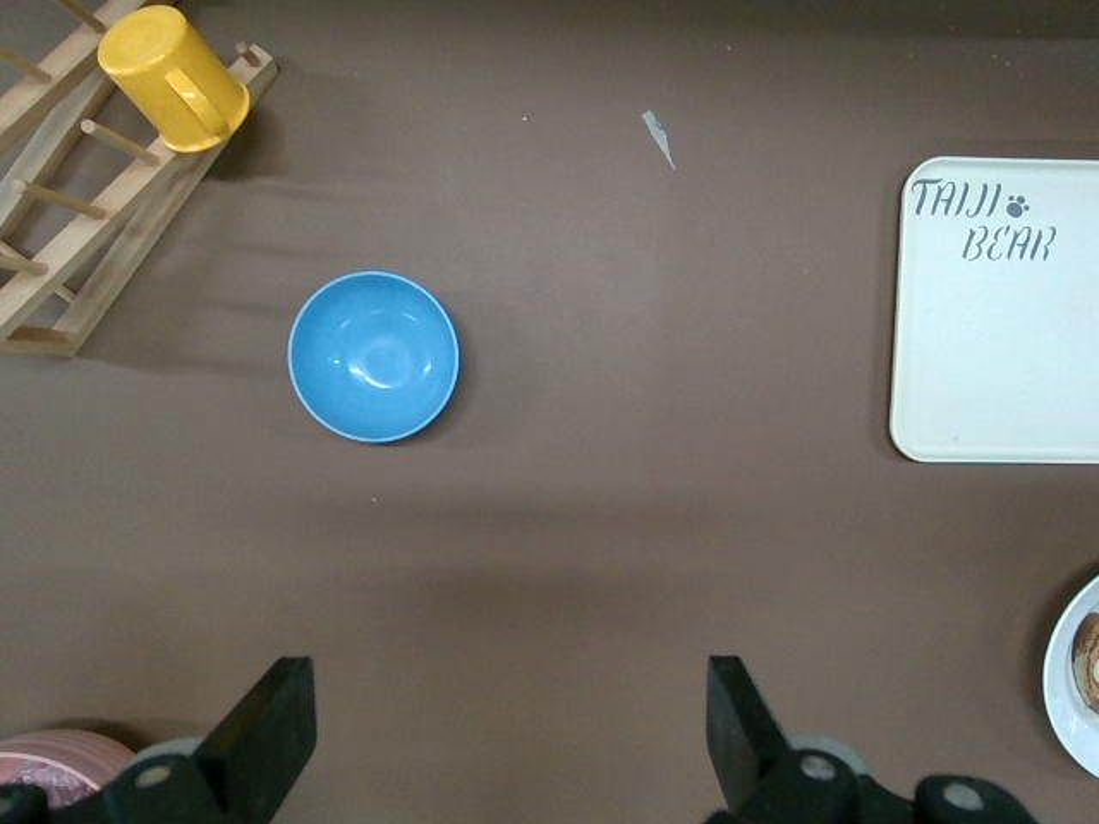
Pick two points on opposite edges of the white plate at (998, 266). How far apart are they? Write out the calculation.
Actual size ≈ 26.4 cm
Edge pixels: (994, 461), (998, 161)
Size in the image = √((998 − 994)² + (461 − 161)²) = 300 px
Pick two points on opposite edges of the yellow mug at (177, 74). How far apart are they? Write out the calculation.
Actual size ≈ 6.5 cm
Edge pixels: (139, 108), (208, 48)
Size in the image = √((208 − 139)² + (108 − 48)²) = 91 px
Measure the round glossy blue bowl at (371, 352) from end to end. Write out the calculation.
Actual size ≈ 13.6 cm
Edge pixels: (373, 272), (373, 442)
Size in the image = 442 − 272 = 170 px
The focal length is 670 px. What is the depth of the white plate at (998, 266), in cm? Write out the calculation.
Distance from the camera = focal length × actual size / size in the image = 670 × 26.4 / 300 = 59.0 cm
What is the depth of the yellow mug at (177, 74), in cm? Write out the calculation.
Distance from the camera = focal length × actual size / size in the image = 670 × 6.5 / 91 = 47.9 cm
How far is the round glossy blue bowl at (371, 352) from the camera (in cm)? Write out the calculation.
Distance from the camera = focal length × actual size / size in the image = 670 × 13.6 / 170 = 53.6 cm
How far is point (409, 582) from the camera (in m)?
0.591
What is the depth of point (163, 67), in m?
0.443
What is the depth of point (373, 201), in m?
0.566
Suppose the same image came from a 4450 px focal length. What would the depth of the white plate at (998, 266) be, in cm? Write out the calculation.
Distance from the camera = focal length × actual size / size in the image = 4450 × 26.4 / 300 = 391.6 cm
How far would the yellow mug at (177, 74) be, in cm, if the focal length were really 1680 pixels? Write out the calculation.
Distance from the camera = focal length × actual size / size in the image = 1680 × 6.5 / 91 = 120.0 cm
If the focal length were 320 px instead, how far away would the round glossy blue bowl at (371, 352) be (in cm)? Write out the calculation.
Distance from the camera = focal length × actual size / size in the image = 320 × 13.6 / 170 = 25.6 cm
